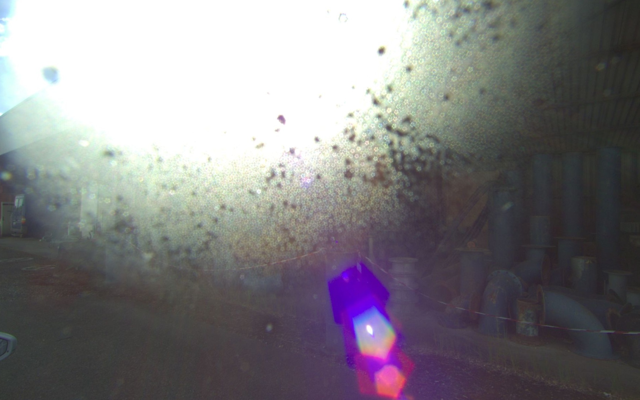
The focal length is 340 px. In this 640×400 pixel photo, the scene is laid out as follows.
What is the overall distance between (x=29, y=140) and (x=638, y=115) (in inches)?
846

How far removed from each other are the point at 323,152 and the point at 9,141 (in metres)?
13.7

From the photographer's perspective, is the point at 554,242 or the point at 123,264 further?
the point at 123,264

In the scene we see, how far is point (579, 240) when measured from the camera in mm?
5486

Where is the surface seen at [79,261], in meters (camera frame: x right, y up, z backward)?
(-5.36, -1.33, -7.62)

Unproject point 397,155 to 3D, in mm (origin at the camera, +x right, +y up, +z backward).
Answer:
(3956, 2173, -17594)

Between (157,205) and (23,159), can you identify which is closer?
(157,205)

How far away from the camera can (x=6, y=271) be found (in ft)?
27.0

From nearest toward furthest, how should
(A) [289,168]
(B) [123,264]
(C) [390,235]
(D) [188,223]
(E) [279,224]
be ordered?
1. (B) [123,264]
2. (D) [188,223]
3. (C) [390,235]
4. (E) [279,224]
5. (A) [289,168]

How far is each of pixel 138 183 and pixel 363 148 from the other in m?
9.88

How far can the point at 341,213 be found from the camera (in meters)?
18.0

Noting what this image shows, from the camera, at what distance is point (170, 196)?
1087cm

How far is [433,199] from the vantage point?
18.1 m

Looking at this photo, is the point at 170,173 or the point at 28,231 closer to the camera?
the point at 170,173

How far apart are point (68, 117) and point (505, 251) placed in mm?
12518

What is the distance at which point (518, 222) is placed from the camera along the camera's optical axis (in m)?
6.43

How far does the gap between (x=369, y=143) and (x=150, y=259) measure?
10.9 m

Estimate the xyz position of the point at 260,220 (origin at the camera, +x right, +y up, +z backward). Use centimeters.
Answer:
(-117, -40, -676)

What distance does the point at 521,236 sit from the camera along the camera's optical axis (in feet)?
21.0

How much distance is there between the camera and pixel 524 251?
6.43 meters

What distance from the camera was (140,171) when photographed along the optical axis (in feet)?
39.6

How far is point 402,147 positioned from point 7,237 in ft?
69.6

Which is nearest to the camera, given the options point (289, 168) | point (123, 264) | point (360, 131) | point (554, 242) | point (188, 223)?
point (554, 242)
